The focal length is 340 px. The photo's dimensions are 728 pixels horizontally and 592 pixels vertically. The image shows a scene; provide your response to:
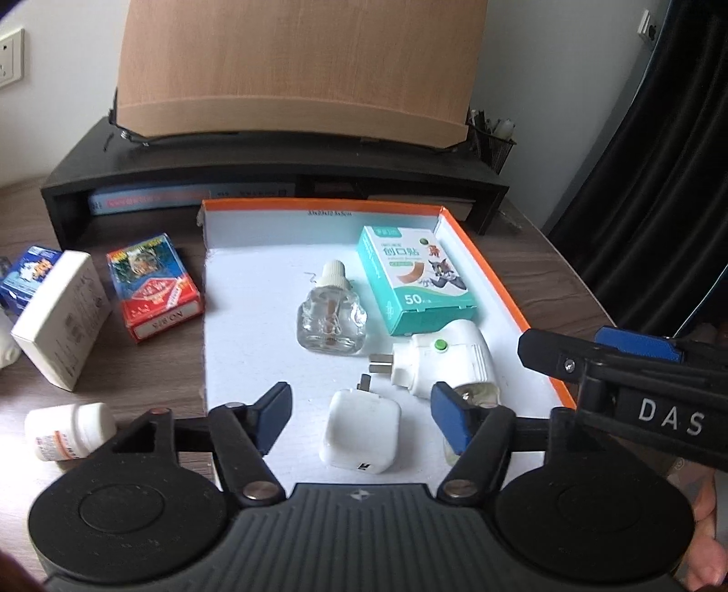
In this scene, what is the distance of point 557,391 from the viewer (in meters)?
0.205

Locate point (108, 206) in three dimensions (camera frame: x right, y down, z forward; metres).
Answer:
(-0.268, -0.111, 0.272)

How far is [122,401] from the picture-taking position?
17.2cm

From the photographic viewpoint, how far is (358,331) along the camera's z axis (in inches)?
9.02

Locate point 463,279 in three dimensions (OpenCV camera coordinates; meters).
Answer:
(0.093, -0.028, 0.299)

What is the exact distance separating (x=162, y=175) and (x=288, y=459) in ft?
0.780

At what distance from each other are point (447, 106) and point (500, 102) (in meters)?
0.250

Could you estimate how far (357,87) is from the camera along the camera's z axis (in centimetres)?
29.4

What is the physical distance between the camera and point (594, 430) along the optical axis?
2.97 inches

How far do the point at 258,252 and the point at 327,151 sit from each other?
0.116 m

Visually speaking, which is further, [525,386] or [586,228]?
[586,228]

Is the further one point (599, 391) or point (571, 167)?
point (571, 167)

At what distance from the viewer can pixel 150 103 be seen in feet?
0.722

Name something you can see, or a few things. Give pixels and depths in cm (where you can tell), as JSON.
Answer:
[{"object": "teal plaster box", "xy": [417, 285], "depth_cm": 25.6}, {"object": "white box", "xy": [62, 319]}, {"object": "red card pack", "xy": [153, 285], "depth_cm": 21.6}, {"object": "orange-rimmed tray", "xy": [501, 292], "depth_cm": 25.6}, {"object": "blue box", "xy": [30, 273]}, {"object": "white USB charger", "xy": [362, 431], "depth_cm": 17.5}]

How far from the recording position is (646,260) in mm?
540

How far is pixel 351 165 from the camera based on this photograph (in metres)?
0.285

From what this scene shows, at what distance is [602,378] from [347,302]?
0.182 m

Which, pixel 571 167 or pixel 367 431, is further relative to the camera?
pixel 571 167
